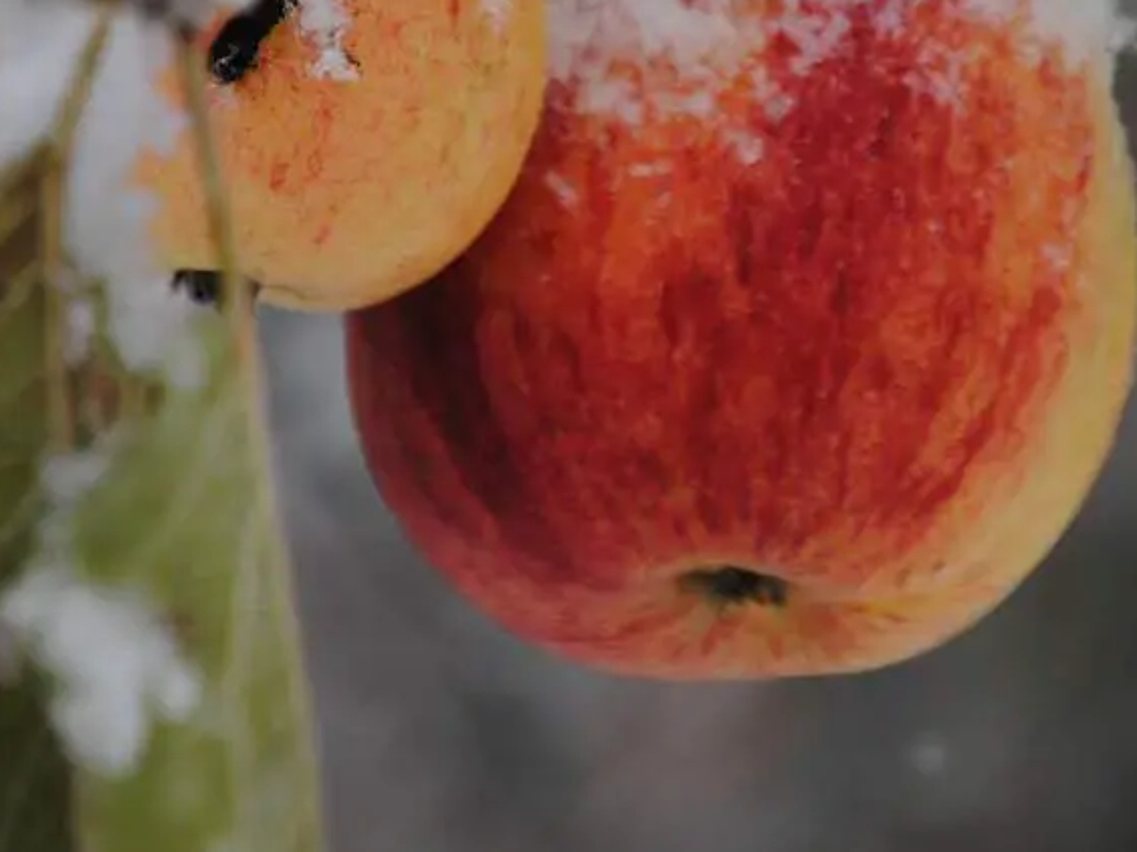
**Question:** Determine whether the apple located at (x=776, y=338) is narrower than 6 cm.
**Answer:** No.

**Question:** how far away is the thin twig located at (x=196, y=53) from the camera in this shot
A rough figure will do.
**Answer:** I'd estimate 24 cm.

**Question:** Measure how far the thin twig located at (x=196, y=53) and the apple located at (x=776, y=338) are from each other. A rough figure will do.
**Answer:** ~7 cm

